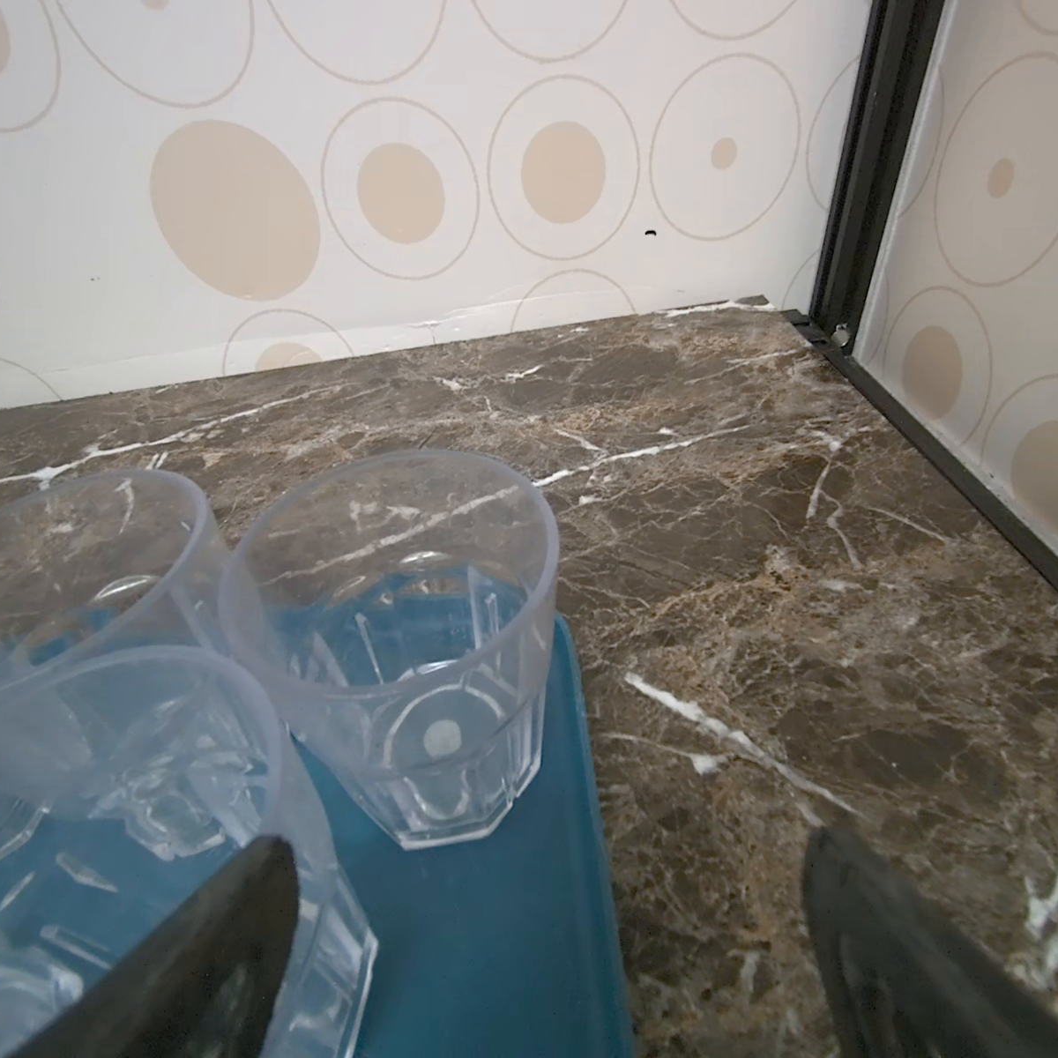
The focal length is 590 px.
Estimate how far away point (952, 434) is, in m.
0.386
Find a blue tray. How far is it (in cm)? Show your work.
Pixel: (495, 912)
Opposite edges: (347, 875), (603, 836)
Apparent span = √((603 − 347)² + (875 − 836)²) = 259 px
Real span ≈ 7.9 cm
Distance = focal length × real span / apparent span = 590 × 7.9 / 259 = 18.0 cm
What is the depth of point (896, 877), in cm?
8.1
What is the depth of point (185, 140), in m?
0.374
